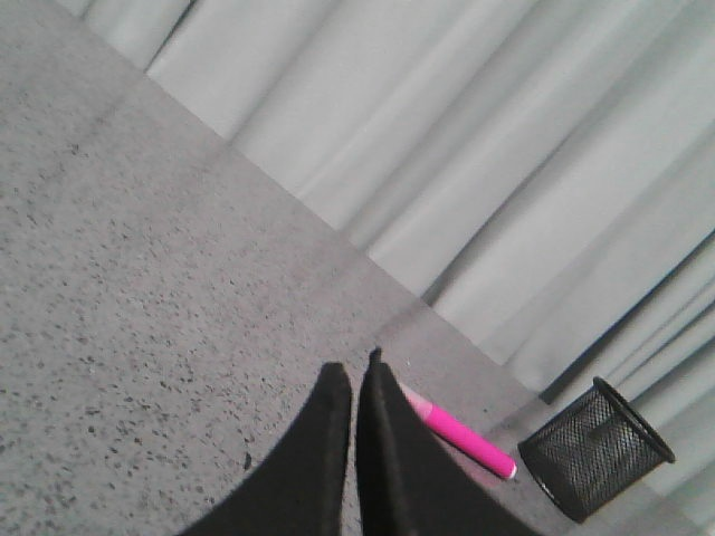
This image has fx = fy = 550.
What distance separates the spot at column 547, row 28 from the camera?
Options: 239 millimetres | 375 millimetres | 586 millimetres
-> 586 millimetres
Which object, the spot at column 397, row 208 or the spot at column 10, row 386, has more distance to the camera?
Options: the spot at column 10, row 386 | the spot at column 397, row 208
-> the spot at column 397, row 208
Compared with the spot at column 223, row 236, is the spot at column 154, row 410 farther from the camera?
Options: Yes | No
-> No
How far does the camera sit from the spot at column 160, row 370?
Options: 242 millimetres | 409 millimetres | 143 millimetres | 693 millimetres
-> 242 millimetres
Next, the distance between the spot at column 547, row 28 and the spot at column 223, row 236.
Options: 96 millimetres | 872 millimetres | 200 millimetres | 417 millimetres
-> 417 millimetres
